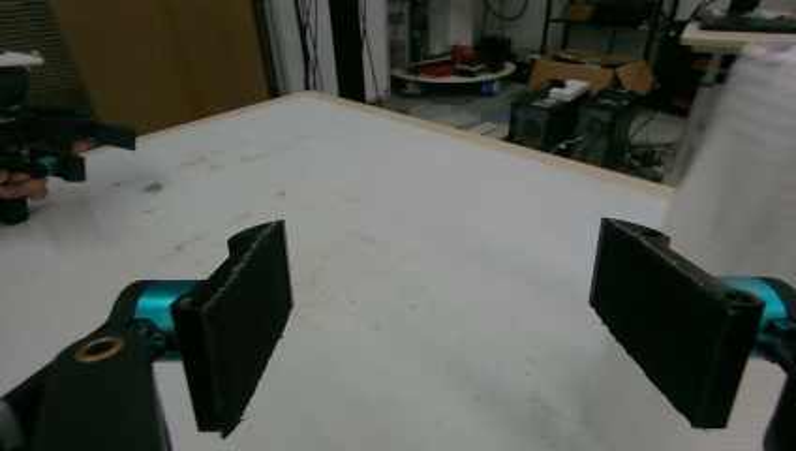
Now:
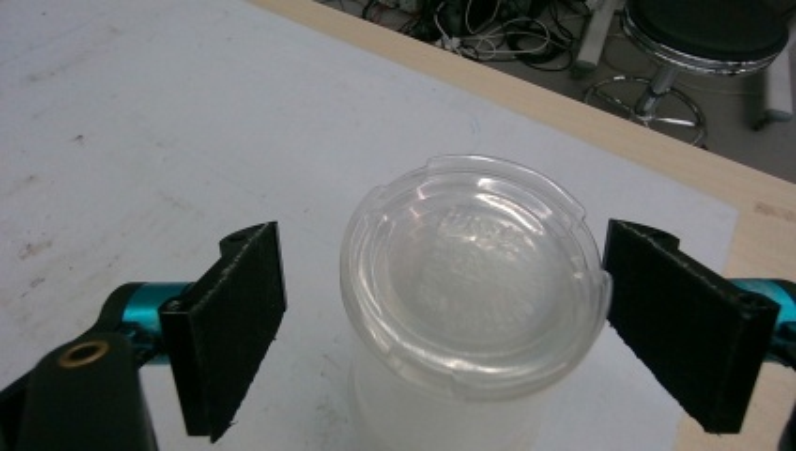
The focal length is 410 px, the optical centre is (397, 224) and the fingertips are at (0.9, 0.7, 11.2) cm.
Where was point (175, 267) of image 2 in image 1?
[371, 281]
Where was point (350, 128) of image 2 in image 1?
[507, 199]
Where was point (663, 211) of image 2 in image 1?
out of view
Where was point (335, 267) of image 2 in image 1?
[519, 292]
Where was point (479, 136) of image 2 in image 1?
[626, 209]
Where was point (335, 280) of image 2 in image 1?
[522, 300]
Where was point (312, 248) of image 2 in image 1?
[494, 277]
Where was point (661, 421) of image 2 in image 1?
out of view
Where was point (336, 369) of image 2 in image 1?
[541, 369]
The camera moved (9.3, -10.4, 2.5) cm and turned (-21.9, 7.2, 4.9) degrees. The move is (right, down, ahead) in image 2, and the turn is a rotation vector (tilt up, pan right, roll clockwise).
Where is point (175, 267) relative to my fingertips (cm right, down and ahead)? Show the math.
In image 1: (371, 281)
Lens distortion: small
Without the rotation = (371, 281) rotated by (21.9, -7.2, -4.9) degrees = (315, 126)
Shift in y = 126 - 267 = -141 px
Pixels from centre = 126 - 224 = -98 px
Depth = (focal length · move down - pixels from centre · move ahead) / shift = (410 · (-10.4) - (-98) · 2.5) / (-141) = (-4264 - (-245)) / (-141) = -4019 / (-141) = 28.5 cm
Right of the camera ≈ -15.6 cm
Down from the camera ≈ 3.0 cm
From the fingertips = (right, down, depth) - fingertips = (-15.6, 3.0, 28.5) - (0.9, 0.7, 11.2) = (-16.5, 2.3, 17.3) cm
If I closed now, would that point be between the fingertips? no
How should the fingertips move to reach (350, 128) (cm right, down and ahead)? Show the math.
In image 1: (507, 199)
Lens distortion: small
Without the rotation = (507, 199) rotated by (21.9, -7.2, -4.9) degrees = (452, 24)
Shift in y = 24 - 128 = -104 px
Pixels from centre = 24 - 224 = -200 px
Depth = (focal length · move down - pixels from centre · move ahead) / shift = (410 · (-10.4) - (-200) · 2.5) / (-104) = (-4264 - (-500)) / (-104) = -3764 / (-104) = 36.2 cm
Right of the camera = (x - centre x) · depth / focal length = (350 - 397) · 36.2 / 410 = -4.1 cm
Down from the camera = (y - centre y) · depth / focal length = (128 - 224) · 36.2 / 410 = -8.5 cm
From the fingertips = (right, down, depth) - fingertips = (-4.1, -8.5, 36.2) - (0.9, 0.7, 11.2) = (-5.0, -9.2, 25.0) cm
If I closed now, would that point be between the fingertips? no
